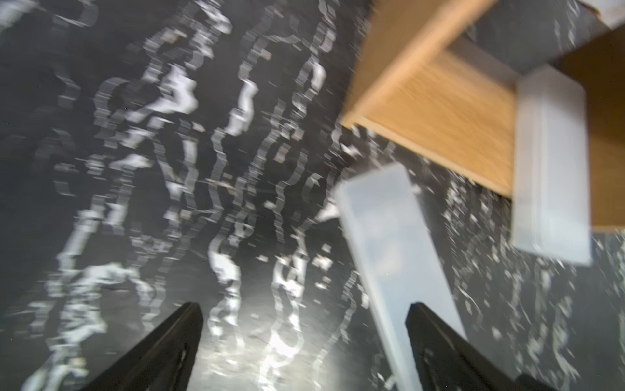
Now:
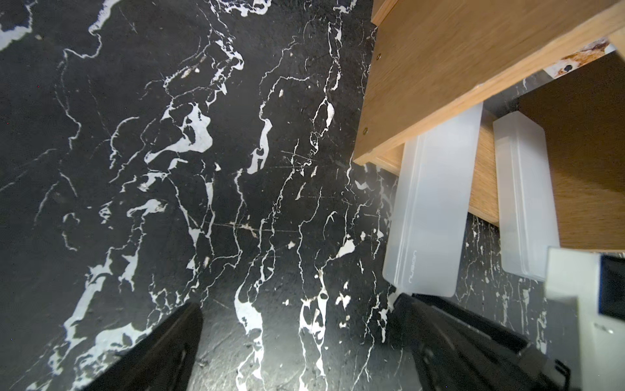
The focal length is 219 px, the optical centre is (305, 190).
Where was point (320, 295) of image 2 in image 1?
[298, 255]
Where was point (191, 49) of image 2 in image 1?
[172, 11]
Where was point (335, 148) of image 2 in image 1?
[321, 110]
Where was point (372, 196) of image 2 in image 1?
[361, 161]
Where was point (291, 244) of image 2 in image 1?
[268, 203]
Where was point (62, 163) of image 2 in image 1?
[54, 119]
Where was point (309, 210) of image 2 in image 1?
[289, 172]
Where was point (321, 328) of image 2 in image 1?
[298, 287]
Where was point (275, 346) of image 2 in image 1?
[248, 297]
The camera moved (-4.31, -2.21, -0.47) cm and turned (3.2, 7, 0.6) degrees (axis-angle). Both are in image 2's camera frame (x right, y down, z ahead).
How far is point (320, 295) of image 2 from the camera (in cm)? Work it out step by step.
In image 1: (298, 255)
Lens distortion: small, but non-square pixels can throw off triangulation
Depth by eye ≈ 19.0 cm
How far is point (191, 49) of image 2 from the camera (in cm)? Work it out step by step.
In image 1: (172, 11)
Lens distortion: small, but non-square pixels can throw off triangulation
Depth by eye ≈ 18.9 cm
